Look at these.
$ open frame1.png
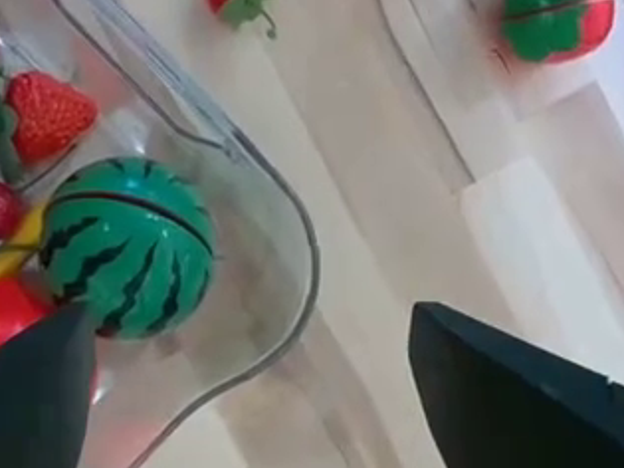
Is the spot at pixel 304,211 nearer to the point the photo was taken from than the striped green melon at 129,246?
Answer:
No
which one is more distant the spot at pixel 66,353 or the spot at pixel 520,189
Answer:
The spot at pixel 520,189
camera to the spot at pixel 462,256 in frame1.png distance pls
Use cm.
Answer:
29.4 centimetres
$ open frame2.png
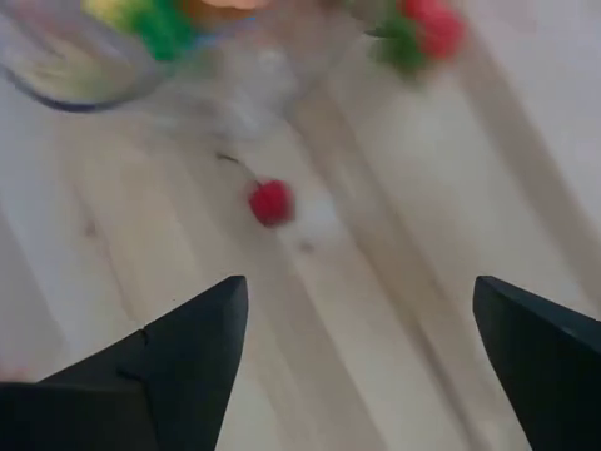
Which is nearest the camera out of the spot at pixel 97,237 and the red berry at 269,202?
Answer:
The red berry at 269,202
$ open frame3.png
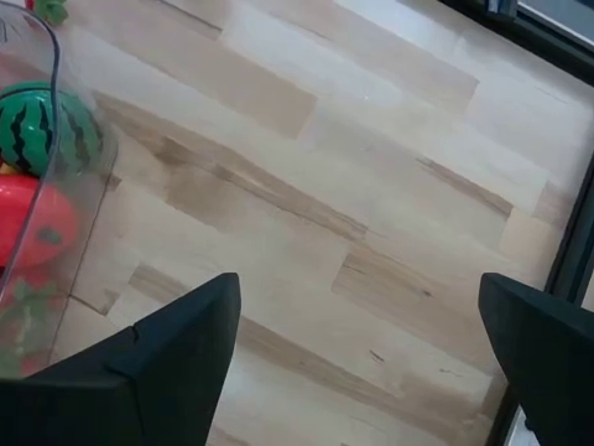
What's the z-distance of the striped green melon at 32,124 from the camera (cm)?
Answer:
25.4 centimetres
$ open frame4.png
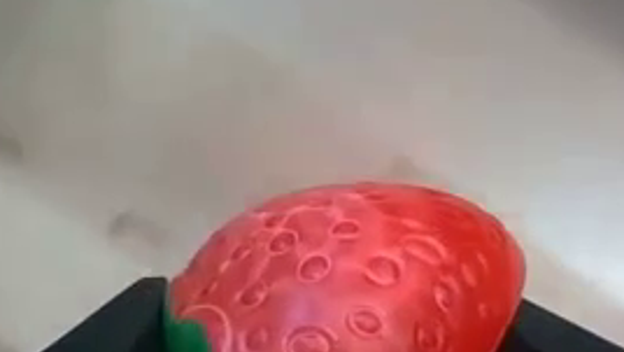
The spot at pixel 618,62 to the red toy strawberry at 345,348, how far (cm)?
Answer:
6.5 centimetres
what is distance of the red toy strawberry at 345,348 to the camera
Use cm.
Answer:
8.0 centimetres
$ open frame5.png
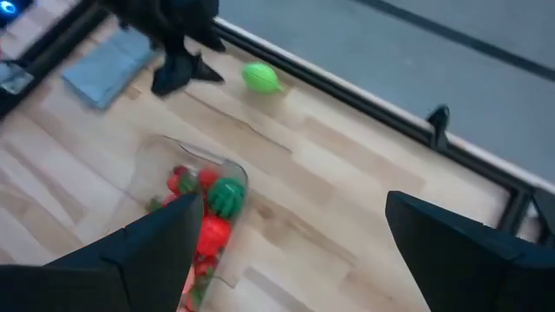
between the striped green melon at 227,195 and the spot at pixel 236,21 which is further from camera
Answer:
The spot at pixel 236,21
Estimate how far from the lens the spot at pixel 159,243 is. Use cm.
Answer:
7.2 centimetres
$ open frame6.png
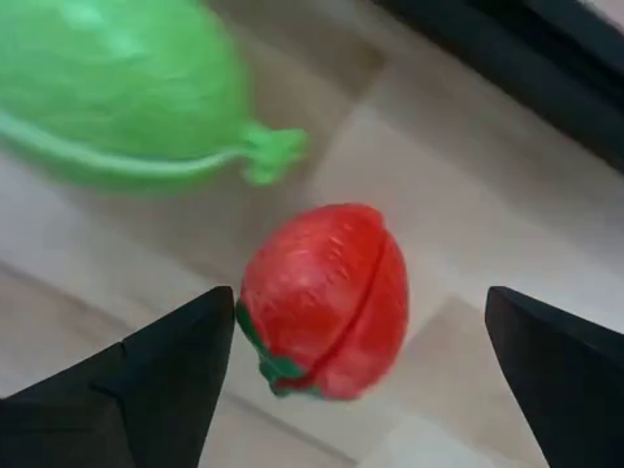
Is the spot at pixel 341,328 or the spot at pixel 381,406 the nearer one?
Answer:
The spot at pixel 341,328
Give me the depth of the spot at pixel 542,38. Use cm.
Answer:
8.8 centimetres
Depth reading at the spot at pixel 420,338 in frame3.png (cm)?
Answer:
29.2 centimetres
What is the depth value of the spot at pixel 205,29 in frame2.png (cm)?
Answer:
21.2 centimetres
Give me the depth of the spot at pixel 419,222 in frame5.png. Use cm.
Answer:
8.9 centimetres
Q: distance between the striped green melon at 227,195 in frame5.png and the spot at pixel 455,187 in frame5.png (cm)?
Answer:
36.0 centimetres
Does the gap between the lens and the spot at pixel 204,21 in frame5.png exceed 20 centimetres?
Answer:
Yes
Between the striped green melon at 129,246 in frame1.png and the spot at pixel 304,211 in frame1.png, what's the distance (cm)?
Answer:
9.6 centimetres
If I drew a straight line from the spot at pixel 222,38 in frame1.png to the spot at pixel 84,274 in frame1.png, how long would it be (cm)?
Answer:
12.3 centimetres
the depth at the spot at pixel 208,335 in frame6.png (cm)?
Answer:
8.8 centimetres
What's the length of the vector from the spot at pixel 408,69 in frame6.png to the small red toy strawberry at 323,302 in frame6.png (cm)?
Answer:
6.4 centimetres
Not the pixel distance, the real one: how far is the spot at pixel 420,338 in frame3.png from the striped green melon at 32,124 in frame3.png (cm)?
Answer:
29.0 centimetres
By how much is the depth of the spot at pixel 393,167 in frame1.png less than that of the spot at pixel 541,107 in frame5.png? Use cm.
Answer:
106.7 centimetres
